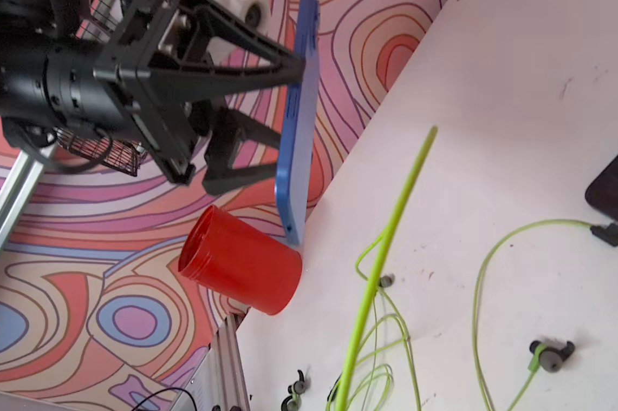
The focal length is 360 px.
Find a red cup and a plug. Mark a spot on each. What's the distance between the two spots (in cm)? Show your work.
Red cup: at (239, 269), depth ~ 51.4 cm
Plug: at (607, 233), depth ~ 25.1 cm
Difference in the image plane ~ 33.0 cm
Depth difference = 51.4 - 25.1 = 26.3 cm
Straight-line distance = sqrt(difference in the image plane**2 + depth difference**2) = sqrt(33.0**2 + 26.3**2) = 42.2 cm
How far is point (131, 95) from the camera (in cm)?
20.5
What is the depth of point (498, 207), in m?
0.338
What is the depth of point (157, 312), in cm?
65.4
